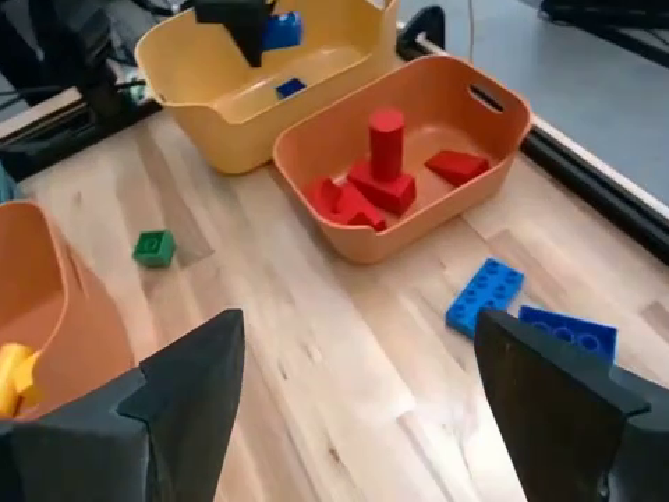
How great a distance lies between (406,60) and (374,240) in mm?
321

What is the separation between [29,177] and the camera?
1.970 ft

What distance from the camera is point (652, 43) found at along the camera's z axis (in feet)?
5.789

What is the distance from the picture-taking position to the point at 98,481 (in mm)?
48

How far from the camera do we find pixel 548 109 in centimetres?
167.7

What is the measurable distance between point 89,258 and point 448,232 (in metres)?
0.386

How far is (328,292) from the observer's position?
410 mm

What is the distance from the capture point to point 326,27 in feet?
1.947

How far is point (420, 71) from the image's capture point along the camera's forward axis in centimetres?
45.3

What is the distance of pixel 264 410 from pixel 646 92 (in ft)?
6.055

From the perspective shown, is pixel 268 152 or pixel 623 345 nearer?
pixel 623 345

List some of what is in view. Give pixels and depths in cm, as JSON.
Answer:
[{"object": "small orange bin", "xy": [487, 117], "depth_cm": 43.6}]

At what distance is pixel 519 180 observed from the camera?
44.1 centimetres

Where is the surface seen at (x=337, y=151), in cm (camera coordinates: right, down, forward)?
(0.3, -10.2, 46.6)

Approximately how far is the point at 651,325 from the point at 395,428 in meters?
0.204

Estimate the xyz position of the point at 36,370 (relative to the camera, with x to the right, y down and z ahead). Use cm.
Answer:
(-20.1, 8.1, 29.2)

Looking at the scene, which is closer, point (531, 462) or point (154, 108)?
point (531, 462)

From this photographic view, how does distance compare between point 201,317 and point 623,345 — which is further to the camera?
point 201,317
